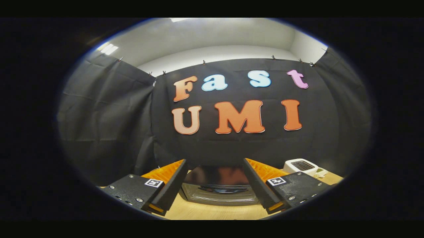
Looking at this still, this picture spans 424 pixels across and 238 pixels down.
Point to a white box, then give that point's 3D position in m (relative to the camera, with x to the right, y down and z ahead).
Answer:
(300, 164), at (0.426, 0.240, 0.375)

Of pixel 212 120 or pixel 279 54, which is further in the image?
pixel 279 54

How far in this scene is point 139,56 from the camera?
4.499 feet

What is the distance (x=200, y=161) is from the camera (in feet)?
2.624

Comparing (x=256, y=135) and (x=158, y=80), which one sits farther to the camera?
(x=158, y=80)

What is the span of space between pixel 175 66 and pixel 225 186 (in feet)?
6.326

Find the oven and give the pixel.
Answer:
(218,189)

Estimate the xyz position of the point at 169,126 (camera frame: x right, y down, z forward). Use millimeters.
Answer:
(-407, 35, 909)

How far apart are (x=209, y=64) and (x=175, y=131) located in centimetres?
74.3

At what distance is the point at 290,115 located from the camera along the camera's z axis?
644 mm

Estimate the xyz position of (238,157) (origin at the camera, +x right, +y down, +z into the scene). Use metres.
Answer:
(0.168, 0.278, 0.722)

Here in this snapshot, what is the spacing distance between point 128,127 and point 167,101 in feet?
1.536

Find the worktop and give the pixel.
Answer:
[212, 211]

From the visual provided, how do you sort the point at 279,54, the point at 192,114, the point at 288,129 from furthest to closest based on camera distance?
the point at 279,54 → the point at 192,114 → the point at 288,129

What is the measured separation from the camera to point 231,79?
30.81 inches

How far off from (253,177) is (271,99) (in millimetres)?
744

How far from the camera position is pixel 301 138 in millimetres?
605

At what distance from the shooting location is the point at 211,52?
1458 millimetres

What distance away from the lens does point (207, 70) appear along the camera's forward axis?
84.4cm

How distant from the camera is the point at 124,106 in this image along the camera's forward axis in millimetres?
701
